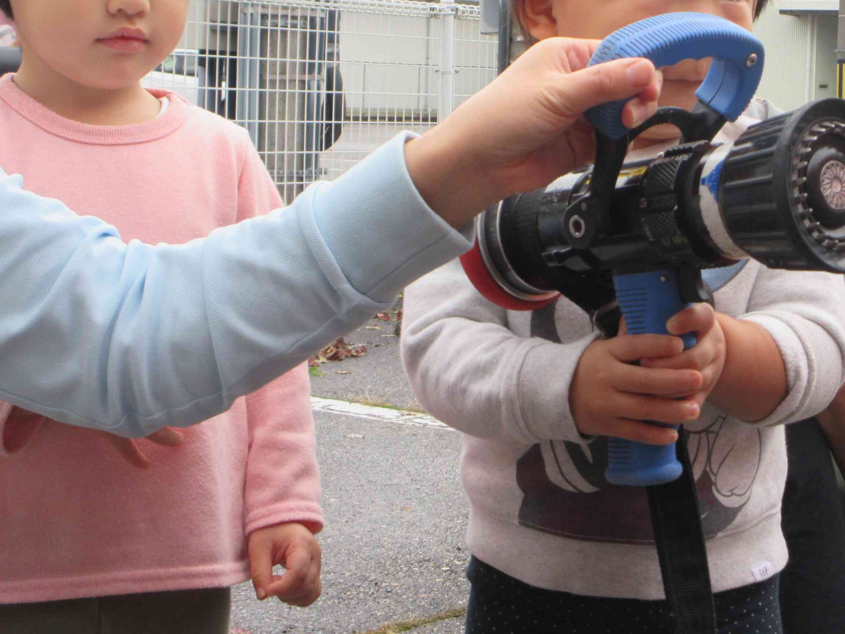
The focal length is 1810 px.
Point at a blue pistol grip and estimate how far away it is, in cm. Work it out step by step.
Location: (645, 319)
Edge pixels: (640, 485), (651, 272)
Apparent span = √((651 − 640)² + (485 − 272)²) = 213 px
Physical span ≈ 11.3 cm
Distance = focal length × physical span ÷ apparent span = 1810 × 11.3 ÷ 213 = 96.0 cm
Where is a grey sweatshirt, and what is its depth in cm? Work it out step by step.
Location: (564, 465)
Edge pixels: (436, 415), (830, 400)
Apparent span = √((830 − 436)² + (415 − 400)²) = 394 px
Physical span ≈ 25.3 cm
Distance = focal length × physical span ÷ apparent span = 1810 × 25.3 ÷ 394 = 116.2 cm
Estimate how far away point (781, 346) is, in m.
1.111
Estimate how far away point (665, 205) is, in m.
0.904
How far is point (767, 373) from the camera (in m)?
1.097
